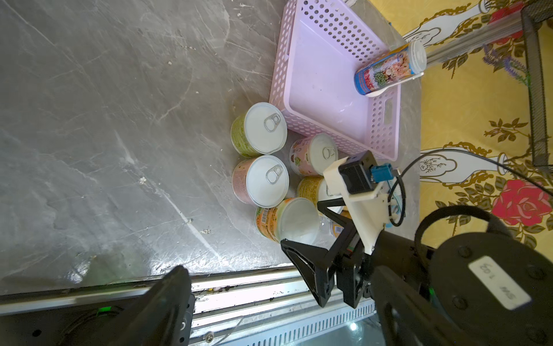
Out of the green-label can near column 259, row 130 and the floral-print can near column 314, row 154, which is closer in? Answer: the green-label can
Out of the pink-label can near column 263, row 181 and the yellow-label can near column 309, row 187, which is closer in? Answer: the pink-label can
How far is the orange-label can near column 288, row 219 from where the picture was taken? (in cm) Answer: 28.4 cm
Find the true width of the green-label can near column 259, row 130. (in cm) Answer: 9.1 cm
